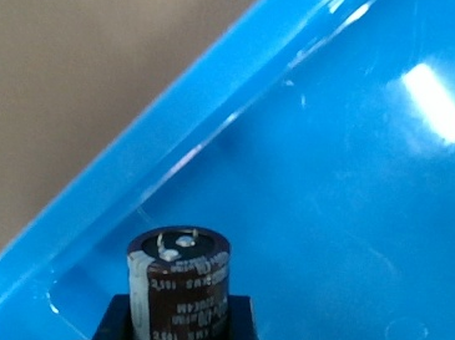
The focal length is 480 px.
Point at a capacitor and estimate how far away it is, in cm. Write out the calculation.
Location: (178, 315)
Edges: (131, 317), (227, 317)
Apparent size = 227 - 131 = 96 px
Physical size ≈ 2.8 cm
Depth = focal length · physical size / apparent size = 480 · 2.8 / 96 = 14.0 cm
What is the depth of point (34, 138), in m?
0.188
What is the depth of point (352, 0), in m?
0.153
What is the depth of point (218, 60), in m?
0.137
